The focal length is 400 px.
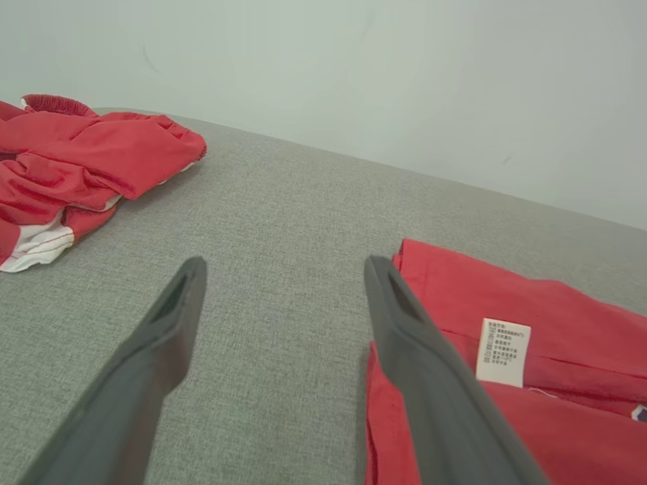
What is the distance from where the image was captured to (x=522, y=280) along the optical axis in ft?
0.91

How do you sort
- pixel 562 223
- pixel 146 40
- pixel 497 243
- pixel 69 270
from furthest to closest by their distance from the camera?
pixel 146 40 → pixel 562 223 → pixel 497 243 → pixel 69 270

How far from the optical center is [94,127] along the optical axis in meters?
0.28

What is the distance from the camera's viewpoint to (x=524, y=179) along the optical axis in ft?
2.17

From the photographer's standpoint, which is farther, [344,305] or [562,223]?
[562,223]

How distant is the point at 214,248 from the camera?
10.21 inches

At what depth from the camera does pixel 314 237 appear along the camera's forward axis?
0.959 ft

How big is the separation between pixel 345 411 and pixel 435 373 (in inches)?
5.21

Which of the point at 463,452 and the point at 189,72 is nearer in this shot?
the point at 463,452

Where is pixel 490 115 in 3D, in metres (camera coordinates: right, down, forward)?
(0.247, -0.188, 0.614)

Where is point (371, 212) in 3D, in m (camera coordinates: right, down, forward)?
(0.041, -0.026, 0.344)

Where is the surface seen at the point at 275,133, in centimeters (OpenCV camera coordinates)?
(-7.8, -17.9, 64.6)

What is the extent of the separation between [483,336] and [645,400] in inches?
4.20

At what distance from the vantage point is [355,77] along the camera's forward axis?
59.6 cm

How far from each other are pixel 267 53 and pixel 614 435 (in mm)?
586

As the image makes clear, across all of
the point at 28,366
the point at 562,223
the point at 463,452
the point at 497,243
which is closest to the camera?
the point at 463,452

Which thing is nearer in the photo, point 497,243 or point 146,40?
point 497,243

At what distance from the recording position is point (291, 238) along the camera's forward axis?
0.935ft

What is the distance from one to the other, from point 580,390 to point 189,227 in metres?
0.26

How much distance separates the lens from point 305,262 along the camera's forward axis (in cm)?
26.7

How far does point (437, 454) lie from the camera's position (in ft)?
0.22

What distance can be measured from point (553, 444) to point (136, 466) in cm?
19.9

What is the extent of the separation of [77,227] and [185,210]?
7.7 centimetres
